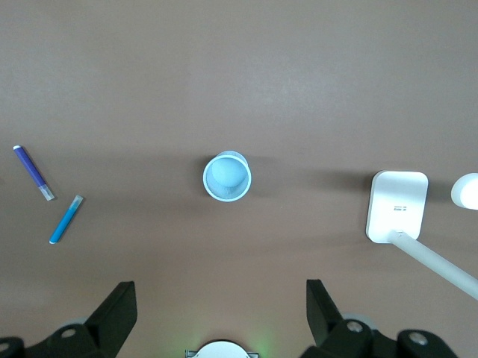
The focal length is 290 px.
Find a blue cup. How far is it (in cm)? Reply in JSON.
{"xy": [227, 177], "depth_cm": 62.8}
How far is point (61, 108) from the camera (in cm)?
60.3
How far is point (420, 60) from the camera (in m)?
0.586
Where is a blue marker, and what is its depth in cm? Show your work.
Location: (66, 221)
Edge pixels: (52, 243), (80, 196)
Size in the image = sqrt((80 - 52)^2 + (243 - 196)^2) = 55 px
Real size: about 12.9 cm
Depth = focal length * real size / size in the image = 290 * 12.9 / 55 = 68.0 cm
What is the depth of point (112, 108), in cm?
60.4
